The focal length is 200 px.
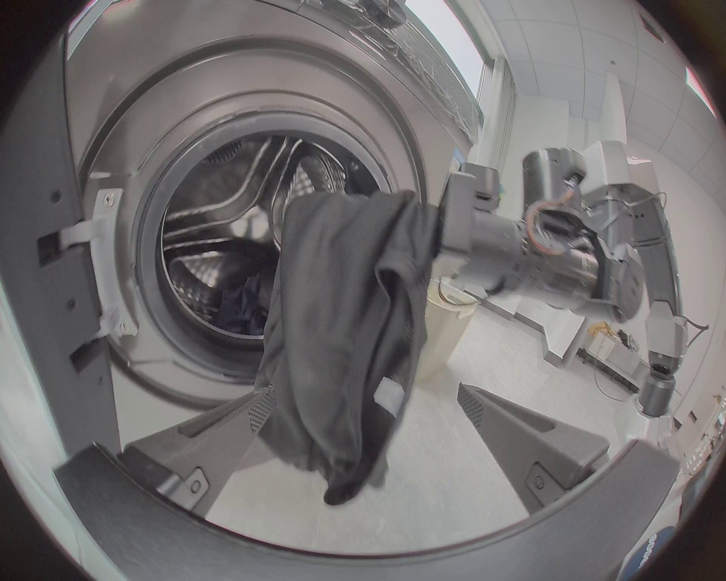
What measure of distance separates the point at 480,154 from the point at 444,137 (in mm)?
1936

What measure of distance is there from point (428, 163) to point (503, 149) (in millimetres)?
2380

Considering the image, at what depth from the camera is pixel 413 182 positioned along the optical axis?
0.852 feet

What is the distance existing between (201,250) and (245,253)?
10.3 cm

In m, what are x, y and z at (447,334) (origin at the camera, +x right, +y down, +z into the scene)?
(0.313, 0.168, 0.680)

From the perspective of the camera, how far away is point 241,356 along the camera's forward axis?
0.23 m

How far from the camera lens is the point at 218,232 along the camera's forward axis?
14.06 inches

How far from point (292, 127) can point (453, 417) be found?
864 millimetres

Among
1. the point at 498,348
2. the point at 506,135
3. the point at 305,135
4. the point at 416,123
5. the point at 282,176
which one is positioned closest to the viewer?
the point at 305,135

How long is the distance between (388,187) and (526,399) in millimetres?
1198

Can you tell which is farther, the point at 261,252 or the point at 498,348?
the point at 498,348

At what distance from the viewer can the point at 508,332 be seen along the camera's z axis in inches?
63.33

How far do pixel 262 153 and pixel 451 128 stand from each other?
14.92 inches

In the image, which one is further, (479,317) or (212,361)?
(479,317)

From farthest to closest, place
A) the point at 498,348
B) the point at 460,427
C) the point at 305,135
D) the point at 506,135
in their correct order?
1. the point at 506,135
2. the point at 498,348
3. the point at 460,427
4. the point at 305,135

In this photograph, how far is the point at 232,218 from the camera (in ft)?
1.15

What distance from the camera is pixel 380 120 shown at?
0.601 ft

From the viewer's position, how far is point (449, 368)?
884mm

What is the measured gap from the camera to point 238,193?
34.2 cm

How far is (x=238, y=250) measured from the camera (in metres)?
0.41

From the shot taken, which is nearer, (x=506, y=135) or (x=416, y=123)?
(x=416, y=123)

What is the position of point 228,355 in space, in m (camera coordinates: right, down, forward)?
(-0.174, 0.086, 0.217)

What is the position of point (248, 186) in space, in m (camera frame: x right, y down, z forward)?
(-0.240, -0.218, 0.349)
